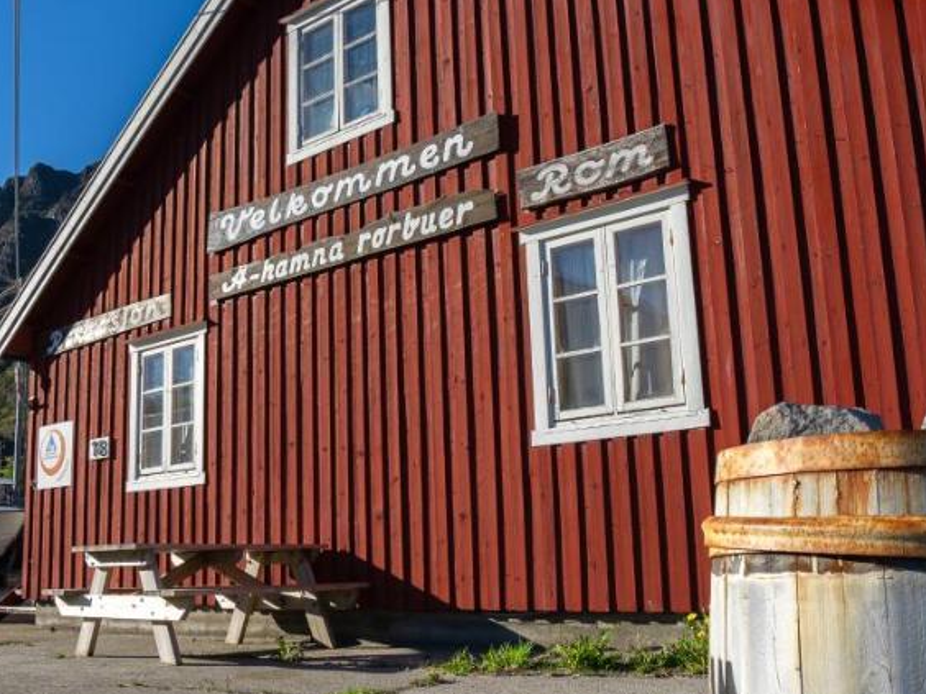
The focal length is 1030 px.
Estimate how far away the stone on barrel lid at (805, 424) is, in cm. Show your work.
Edges: (747, 432), (881, 420)
Real size: about 23.2 cm
Apparent size = sqrt((881 - 747)^2 + (432 - 420)^2) = 135 px
Distance from the camera = focal length * real size / apparent size = 1030 * 23.2 / 135 = 177.0 cm
